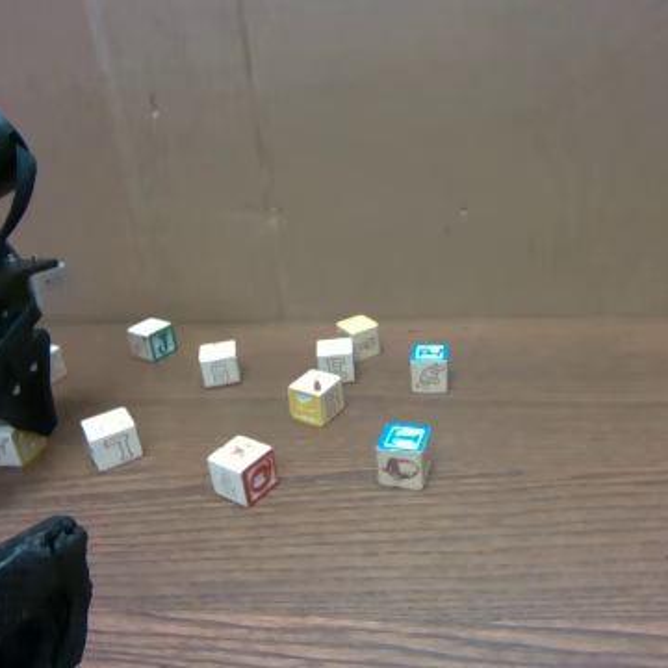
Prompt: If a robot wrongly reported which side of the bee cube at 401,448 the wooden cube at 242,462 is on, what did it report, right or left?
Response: right

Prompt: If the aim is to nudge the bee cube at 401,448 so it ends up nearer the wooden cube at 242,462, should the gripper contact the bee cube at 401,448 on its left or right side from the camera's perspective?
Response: right

